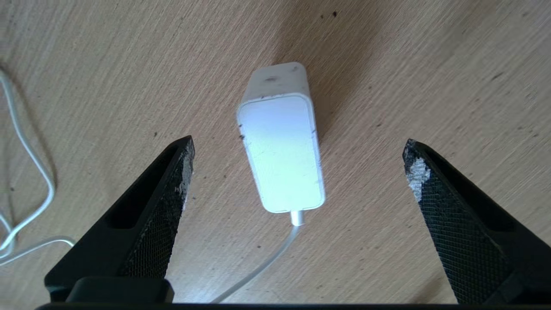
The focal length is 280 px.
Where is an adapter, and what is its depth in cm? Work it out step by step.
Position in the image: (280, 142)
Opposite edges: (246, 153), (317, 139)
Size in pixels = sqrt((317 - 246)**2 + (153 - 139)**2) = 72 px
Real size ~ 2.9 cm
Distance from the camera = focal length * real size / size in pixels = 280 * 2.9 / 72 = 11.3 cm
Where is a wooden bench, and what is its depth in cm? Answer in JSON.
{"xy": [431, 64], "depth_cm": 15.1}
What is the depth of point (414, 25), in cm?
14.4
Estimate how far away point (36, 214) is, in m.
0.201
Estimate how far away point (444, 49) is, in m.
0.148
